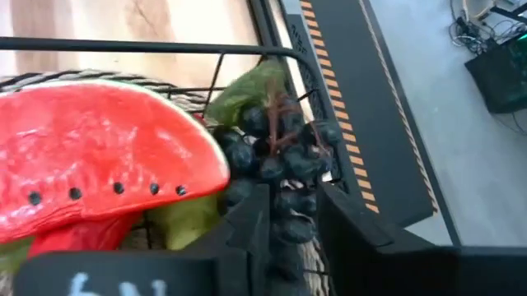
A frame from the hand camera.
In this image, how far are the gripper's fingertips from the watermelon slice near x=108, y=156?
0.080m
